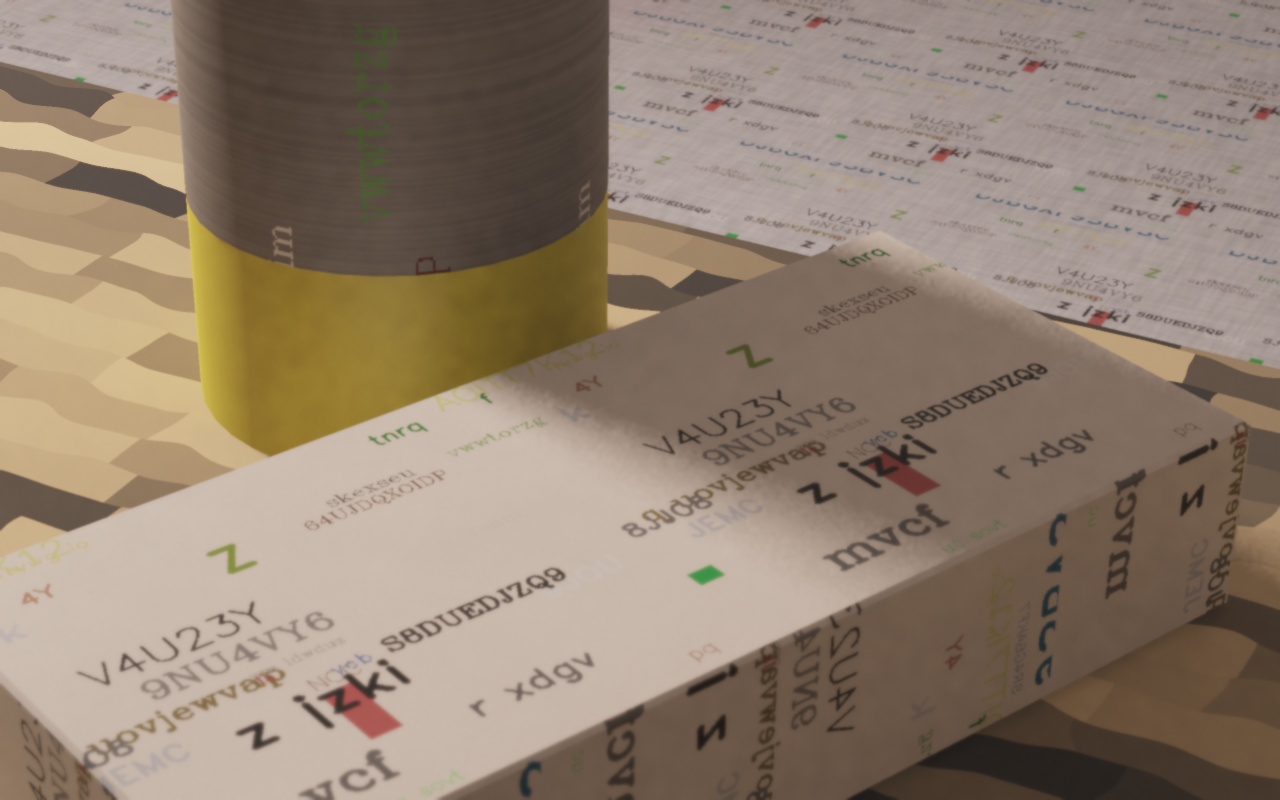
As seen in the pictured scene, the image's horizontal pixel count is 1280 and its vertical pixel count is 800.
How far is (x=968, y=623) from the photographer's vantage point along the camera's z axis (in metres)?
0.416

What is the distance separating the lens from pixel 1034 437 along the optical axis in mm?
438

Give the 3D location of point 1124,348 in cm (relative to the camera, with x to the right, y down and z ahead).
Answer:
(9.3, -1.0, 53.6)

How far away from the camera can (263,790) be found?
14.13 inches

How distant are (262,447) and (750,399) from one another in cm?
10.0

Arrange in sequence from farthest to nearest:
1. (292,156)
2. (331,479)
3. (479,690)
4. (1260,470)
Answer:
(1260,470) → (292,156) → (331,479) → (479,690)

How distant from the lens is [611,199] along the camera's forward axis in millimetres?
2085

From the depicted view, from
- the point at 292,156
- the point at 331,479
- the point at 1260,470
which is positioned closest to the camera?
the point at 331,479

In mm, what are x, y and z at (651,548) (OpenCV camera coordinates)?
(2, 22, 409)

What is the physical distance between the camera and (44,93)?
0.635 meters

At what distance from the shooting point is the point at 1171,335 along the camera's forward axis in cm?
191.0

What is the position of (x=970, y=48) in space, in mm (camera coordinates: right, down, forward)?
(277, -295, 2341)

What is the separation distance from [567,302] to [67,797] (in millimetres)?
153

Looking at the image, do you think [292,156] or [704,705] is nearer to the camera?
[704,705]

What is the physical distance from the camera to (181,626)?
0.391 metres

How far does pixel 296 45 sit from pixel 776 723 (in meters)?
0.140

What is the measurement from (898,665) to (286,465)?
9.8cm

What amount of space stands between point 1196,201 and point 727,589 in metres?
1.748

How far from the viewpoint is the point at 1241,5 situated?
2.430 metres

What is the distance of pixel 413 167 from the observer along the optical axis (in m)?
0.463

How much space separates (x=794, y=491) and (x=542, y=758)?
0.246ft
